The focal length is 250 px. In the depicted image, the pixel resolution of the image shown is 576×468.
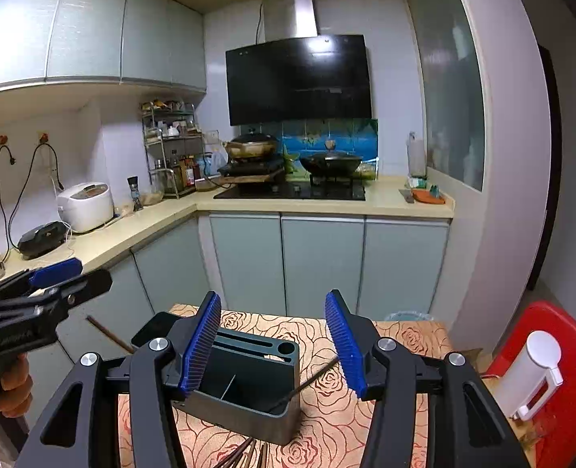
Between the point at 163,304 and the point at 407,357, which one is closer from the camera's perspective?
the point at 407,357

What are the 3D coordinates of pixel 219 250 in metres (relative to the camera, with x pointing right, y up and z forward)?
(-0.352, -0.083, 1.243)

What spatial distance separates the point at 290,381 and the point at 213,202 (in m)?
1.024

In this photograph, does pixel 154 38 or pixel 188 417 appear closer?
pixel 188 417

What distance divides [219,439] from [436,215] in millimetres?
1025

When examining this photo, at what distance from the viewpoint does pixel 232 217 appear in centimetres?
114.5

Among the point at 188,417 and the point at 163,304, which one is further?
the point at 163,304

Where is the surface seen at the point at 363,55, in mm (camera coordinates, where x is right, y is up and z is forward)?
(436, 984, 1069)

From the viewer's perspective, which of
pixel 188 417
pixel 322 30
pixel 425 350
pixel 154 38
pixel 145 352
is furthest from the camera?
pixel 322 30

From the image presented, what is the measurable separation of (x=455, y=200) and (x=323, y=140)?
2.852ft

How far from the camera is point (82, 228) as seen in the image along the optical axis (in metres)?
0.835

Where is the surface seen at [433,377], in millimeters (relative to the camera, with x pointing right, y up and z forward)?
(50, -48, 63)

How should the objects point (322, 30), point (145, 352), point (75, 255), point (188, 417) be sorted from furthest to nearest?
1. point (322, 30)
2. point (75, 255)
3. point (188, 417)
4. point (145, 352)

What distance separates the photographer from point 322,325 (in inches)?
19.81

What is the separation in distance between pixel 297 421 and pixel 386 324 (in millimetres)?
284

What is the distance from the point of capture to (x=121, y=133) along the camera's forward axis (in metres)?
1.036

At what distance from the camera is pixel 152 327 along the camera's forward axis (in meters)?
0.296

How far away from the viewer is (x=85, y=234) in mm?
851

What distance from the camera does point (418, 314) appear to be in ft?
3.460

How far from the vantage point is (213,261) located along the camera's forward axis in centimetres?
128.6

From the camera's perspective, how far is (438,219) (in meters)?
0.902

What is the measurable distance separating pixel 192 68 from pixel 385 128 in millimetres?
1285

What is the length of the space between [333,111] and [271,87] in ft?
1.272
